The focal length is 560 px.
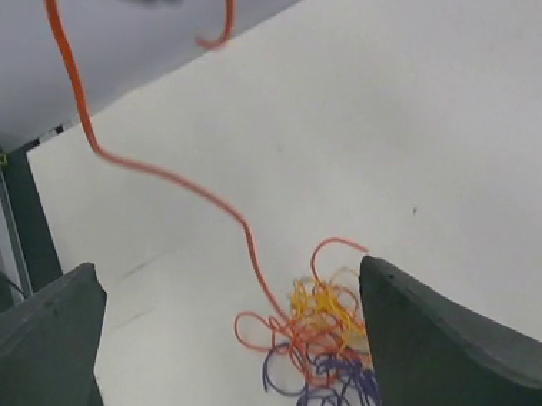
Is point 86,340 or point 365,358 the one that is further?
point 365,358

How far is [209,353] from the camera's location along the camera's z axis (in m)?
0.401

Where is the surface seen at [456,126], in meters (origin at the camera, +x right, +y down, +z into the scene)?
(0.152, -0.063, 0.470)

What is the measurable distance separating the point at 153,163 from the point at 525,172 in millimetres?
317

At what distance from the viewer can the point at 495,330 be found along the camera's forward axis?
9.8 cm

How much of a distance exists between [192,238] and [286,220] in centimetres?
8.0

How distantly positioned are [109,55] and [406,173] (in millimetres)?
377

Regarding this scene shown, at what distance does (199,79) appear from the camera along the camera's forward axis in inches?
22.82

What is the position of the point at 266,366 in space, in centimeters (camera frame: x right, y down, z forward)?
(-0.3, 11.3, 38.6)

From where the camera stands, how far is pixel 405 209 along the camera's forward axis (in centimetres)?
43.5

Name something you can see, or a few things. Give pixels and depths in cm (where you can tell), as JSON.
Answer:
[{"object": "knot", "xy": [328, 386], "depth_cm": 36.9}, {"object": "orange strand", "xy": [135, 165]}]

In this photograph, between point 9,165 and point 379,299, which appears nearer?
point 379,299

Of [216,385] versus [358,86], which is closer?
[216,385]

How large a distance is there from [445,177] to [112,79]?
0.411 meters

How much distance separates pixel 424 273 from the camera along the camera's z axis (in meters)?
0.401

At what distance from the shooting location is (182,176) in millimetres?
506

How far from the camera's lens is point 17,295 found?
0.465m

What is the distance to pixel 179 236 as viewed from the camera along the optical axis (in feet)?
1.533
